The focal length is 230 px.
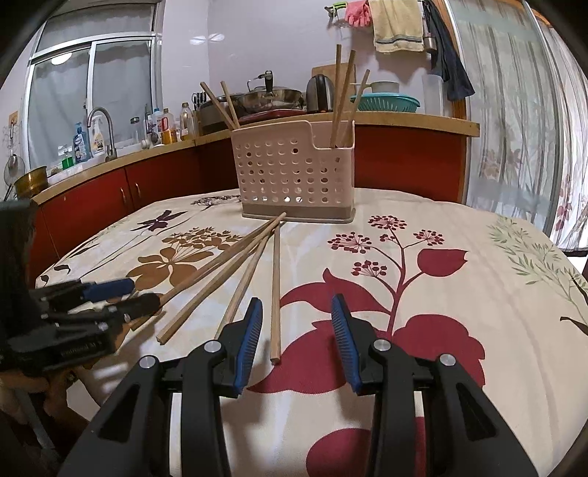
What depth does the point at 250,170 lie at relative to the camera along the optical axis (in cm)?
32.8

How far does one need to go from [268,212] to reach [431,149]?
46.3cm

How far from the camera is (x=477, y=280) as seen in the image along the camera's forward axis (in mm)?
171

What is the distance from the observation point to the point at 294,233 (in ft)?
0.99

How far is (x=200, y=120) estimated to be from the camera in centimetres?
105.2

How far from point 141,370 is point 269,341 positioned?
3.85 inches

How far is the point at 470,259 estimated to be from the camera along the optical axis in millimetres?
204

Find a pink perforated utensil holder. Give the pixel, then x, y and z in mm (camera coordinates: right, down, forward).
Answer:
[294,172], at (-2, -105, 304)

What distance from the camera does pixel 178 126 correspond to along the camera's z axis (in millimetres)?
1166

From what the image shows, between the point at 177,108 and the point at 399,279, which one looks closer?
the point at 399,279

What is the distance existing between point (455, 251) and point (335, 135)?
21.1 centimetres

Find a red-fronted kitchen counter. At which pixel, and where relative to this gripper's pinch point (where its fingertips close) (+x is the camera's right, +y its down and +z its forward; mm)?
(403, 120), offset (274, -364, 334)

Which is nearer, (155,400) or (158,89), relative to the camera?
(155,400)

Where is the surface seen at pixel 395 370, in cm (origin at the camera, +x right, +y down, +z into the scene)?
(3.4, 4.3, 6.5)

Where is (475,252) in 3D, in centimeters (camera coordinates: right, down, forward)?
(22.1, 0.6, 21.3)

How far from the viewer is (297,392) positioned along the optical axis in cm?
11.1

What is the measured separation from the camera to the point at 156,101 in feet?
3.86

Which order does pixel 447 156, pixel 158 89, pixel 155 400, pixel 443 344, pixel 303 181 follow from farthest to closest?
pixel 158 89 > pixel 447 156 > pixel 303 181 > pixel 443 344 > pixel 155 400

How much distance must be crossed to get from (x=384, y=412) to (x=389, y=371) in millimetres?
18
